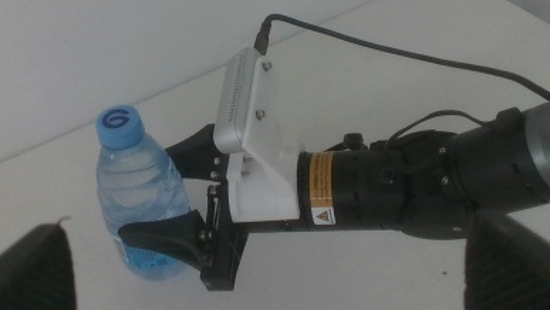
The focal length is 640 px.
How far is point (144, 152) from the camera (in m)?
0.450
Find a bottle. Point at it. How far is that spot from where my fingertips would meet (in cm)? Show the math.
Where the fingertips would meet: pixel (277, 256), depth ~ 11.9 cm
Bottle: pixel (138, 177), depth ~ 45.4 cm
Forward = object depth - fingertip depth = 45.4 - 11.9 = 33.5 cm
Right of the fingertips ~ -8.8 cm
Down from the fingertips ~ 2.5 cm
Straight-line distance = sqrt(forward**2 + right**2 + down**2) = sqrt(33.5**2 + (-8.8)**2 + 2.5**2) = 34.7 cm
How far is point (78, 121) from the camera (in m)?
0.678
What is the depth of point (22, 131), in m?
0.645
